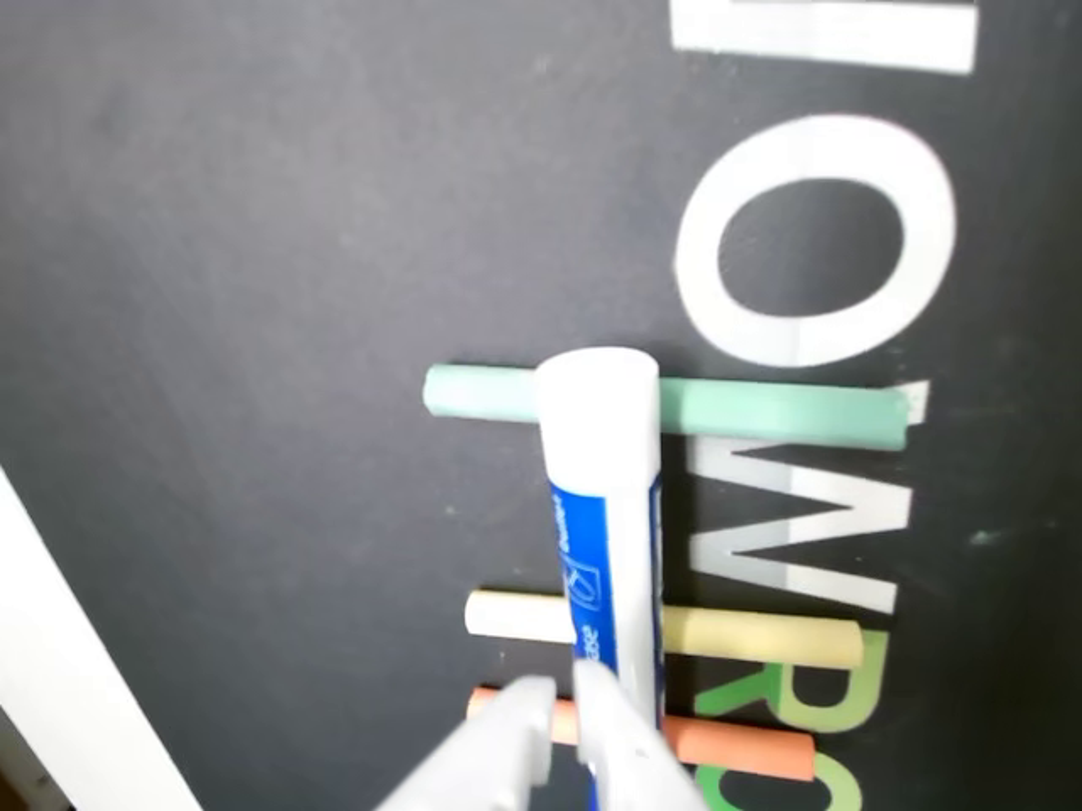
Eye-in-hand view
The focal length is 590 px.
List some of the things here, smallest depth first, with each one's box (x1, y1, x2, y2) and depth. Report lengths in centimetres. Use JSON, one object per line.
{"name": "blue and white marker", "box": [534, 348, 664, 728], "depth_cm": 8.3}
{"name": "green chalk stick", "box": [423, 365, 908, 451], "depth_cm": 9.5}
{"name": "yellow chalk stick", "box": [465, 590, 864, 669], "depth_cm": 11.8}
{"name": "orange chalk stick", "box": [467, 688, 815, 782], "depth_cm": 13.5}

